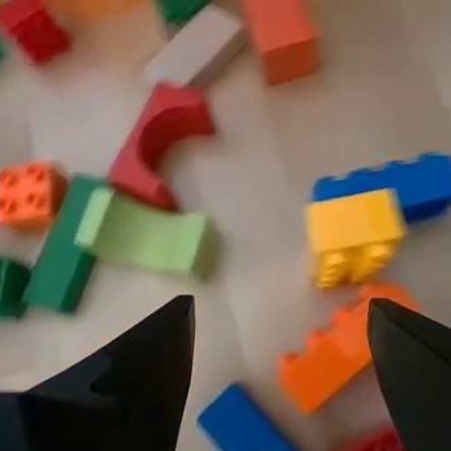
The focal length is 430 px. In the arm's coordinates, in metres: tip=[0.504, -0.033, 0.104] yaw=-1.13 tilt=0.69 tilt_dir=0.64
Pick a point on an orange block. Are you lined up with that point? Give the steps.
Orange block: pixel (330, 361)
Where the gripper would land if lowered straight down: (288, 351)
Gap right in the image: about 0.018 m
Gap up in the image: about -0.006 m
Image right, in the arm's axes = (cos(yaw), sin(yaw)) = (cos(-1.13), sin(-1.13)) = (0.427, -0.904)
Image up, in the arm's axes = (-sin(yaw), cos(yaw)) = (0.904, 0.427)
Move = gap right * image right + gap up * image up = 0.018 * (0.427, -0.904) + (-0.006) * (0.904, 0.427) = (0.002, -0.019) m
New position = tip + move = (0.504, -0.033) + (0.002, -0.019) = (0.506, -0.052) m
Distance to move = sqrt(0.002^2 + (-0.019)^2) = 0.019 m
Lined up (within 0.02 m)? 0.019 < 0.02, so yes
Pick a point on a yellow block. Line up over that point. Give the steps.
Yellow block: pixel (354, 238)
Where the gripper would land if lowered straight down: (288, 351)
Gap right in the image: about 0.027 m
Gap up in the image: about 0.035 m
Image right, in the arm's axes = (cos(yaw), sin(yaw)) = (cos(-1.13), sin(-1.13)) = (0.427, -0.904)
Image up, in the arm's axes = (-sin(yaw), cos(yaw)) = (0.904, 0.427)
Move = gap right * image right + gap up * image up = 0.027 * (0.427, -0.904) + 0.035 * (0.904, 0.427) = (0.043, -0.009) m
New position = tip + move = (0.504, -0.033) + (0.043, -0.009) = (0.547, -0.042) m
Distance to move = sqrt(0.043^2 + (-0.009)^2) = 0.044 m
Already lined up (within 0.02 m)? 0.044 >= 0.02, so no
